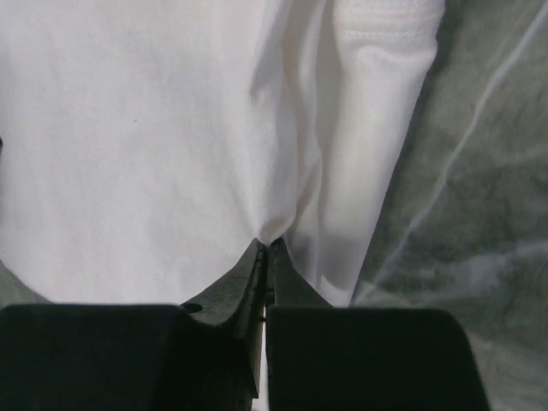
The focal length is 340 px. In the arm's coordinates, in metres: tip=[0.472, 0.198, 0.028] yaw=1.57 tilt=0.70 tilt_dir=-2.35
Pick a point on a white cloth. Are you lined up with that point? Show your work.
White cloth: at (175, 130)
Spot straight below the gripper: (273, 242)
Error right in the picture: about -0.056 m
Error up in the picture: about 0.045 m
Picture right, in the arm's axes = (cos(yaw), sin(yaw)) = (cos(1.57), sin(1.57)) = (0.001, 1.000)
Picture up, in the arm's axes = (-sin(yaw), cos(yaw)) = (-1.000, 0.001)
Move = error right * picture right + error up * picture up = -0.056 * (0.001, 1.000) + 0.045 * (-1.000, 0.001) = (-0.045, -0.056) m
New position = tip + move = (0.472, 0.198) + (-0.045, -0.056) = (0.427, 0.142) m
Distance to move = sqrt((-0.045)^2 + (-0.056)^2) = 0.072 m
Lined up (within 0.02 m)? 0.072 >= 0.02, so no
